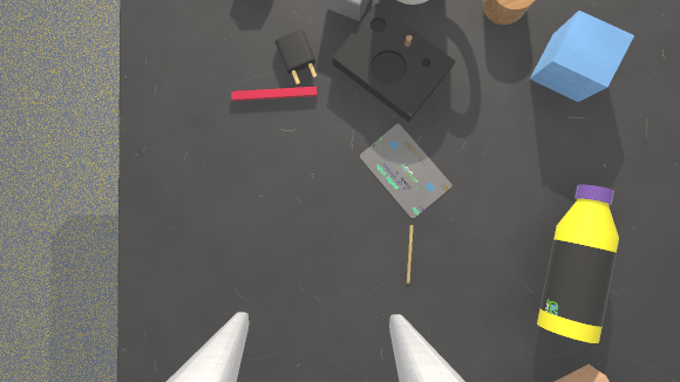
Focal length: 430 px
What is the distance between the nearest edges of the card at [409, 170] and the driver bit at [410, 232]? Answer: 0.8 centimetres.
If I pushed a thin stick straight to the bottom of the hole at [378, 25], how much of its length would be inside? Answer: 0.6 centimetres.
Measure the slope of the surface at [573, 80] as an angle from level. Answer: 90 deg.
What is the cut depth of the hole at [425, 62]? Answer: 0.6 centimetres.
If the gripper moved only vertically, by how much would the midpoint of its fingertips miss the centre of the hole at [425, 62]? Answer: 19.0 centimetres.
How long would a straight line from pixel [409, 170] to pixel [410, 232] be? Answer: 6.4 centimetres.
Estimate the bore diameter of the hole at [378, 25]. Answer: 1.6 centimetres.
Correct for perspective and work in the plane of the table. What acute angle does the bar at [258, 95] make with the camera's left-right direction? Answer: 2 deg.
